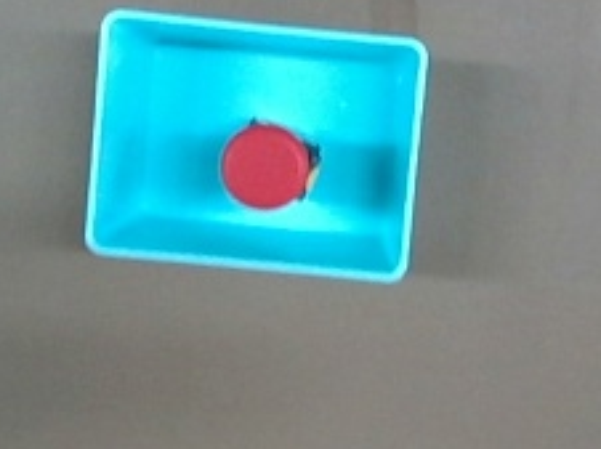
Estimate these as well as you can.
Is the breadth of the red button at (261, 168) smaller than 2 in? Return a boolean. True
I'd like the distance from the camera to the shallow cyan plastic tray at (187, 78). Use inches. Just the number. 21
